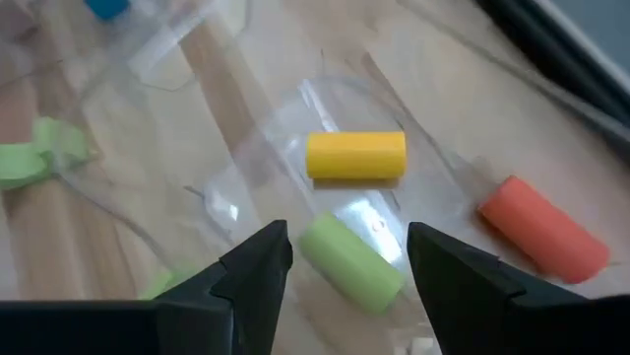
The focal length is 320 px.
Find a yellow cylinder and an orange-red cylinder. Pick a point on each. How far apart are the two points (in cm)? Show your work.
Yellow cylinder: pixel (356, 156), depth: about 19.6 cm
Orange-red cylinder: pixel (541, 234), depth: about 17.9 cm
Offset in the image plane: about 11.3 cm
Depth offset = 19.6 - 17.9 = 1.7 cm
Distance = sqrt(offset in the image plane^2 + depth offset^2) = sqrt(11.3^2 + 1.7^2) = 11.4 cm
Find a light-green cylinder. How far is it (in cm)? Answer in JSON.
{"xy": [350, 261], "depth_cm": 19.6}
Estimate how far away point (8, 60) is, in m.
0.288
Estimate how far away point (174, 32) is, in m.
0.280
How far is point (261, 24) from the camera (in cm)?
27.4
